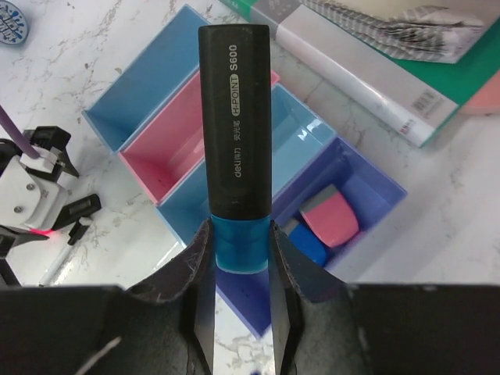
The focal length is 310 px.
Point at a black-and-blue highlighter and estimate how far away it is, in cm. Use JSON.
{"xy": [234, 117], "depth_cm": 10.7}
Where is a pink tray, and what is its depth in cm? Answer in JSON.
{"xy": [159, 152], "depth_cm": 35.5}
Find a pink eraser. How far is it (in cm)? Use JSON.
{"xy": [331, 219], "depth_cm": 29.1}
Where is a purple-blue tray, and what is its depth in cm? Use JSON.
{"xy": [375, 195], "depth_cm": 30.4}
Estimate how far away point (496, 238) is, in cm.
27.3
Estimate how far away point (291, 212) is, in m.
0.32
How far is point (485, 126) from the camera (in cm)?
29.0
